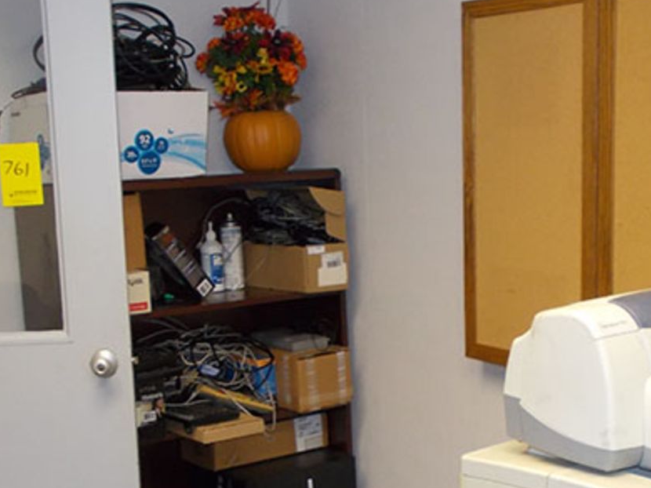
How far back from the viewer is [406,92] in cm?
311

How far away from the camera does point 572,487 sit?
1270mm

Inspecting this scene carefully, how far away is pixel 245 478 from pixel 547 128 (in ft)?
4.27

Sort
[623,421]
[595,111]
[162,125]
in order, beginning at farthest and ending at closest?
[162,125] → [595,111] → [623,421]

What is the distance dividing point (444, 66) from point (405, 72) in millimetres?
159

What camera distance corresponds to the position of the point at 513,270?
2743 millimetres

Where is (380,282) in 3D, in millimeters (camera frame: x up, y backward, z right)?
(-116, -3264, 165)

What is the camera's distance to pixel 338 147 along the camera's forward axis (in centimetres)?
338

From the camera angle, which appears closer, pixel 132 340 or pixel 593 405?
pixel 593 405

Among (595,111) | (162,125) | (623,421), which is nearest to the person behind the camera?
(623,421)

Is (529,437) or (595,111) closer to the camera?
(529,437)

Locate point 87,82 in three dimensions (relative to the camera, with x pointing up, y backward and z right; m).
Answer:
(0.38, -2.63, -0.57)

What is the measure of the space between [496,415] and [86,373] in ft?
3.56

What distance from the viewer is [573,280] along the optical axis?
258 centimetres

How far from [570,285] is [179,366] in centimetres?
114

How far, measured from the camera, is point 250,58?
318 centimetres

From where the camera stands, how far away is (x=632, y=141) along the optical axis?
95.5 inches

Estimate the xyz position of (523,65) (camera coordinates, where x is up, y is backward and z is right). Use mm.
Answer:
(422, -2679, 473)

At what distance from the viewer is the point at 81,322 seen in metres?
2.66

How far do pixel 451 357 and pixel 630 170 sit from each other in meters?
0.83

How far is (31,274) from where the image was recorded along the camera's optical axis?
8.98 ft

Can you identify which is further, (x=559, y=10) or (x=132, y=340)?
(x=132, y=340)

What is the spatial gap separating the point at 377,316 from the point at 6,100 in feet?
4.06
